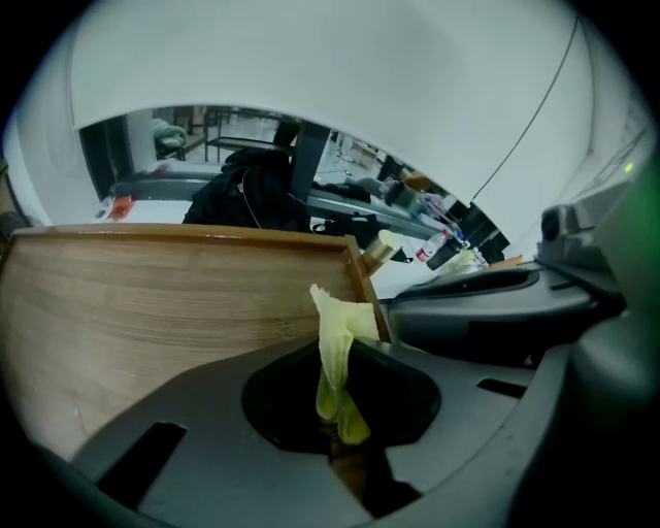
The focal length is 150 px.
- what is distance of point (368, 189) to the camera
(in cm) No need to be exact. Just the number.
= 106
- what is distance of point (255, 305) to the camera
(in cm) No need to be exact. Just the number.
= 11
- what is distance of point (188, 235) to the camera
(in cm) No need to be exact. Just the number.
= 10
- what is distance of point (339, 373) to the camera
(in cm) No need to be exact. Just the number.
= 9
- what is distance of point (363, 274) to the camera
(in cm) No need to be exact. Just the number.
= 14
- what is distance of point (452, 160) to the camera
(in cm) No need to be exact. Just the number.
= 45
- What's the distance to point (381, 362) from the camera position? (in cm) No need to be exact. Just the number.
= 7
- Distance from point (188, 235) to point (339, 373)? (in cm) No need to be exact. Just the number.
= 16
